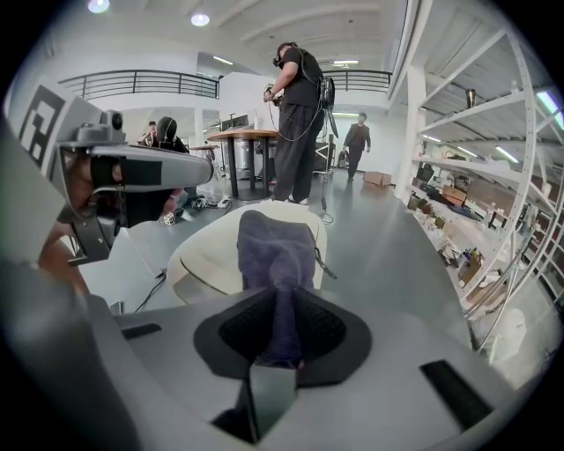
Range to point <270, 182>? It's roughly 218.4cm from the lens.
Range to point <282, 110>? It's roughly 85.1cm from the lens.
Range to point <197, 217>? It's roughly 112.9cm from the lens.
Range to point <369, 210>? It's roughly 138.4cm from the lens.
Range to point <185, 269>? It's roughly 14.6cm from the lens.
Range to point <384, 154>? It's roughly 399.3cm from the lens.
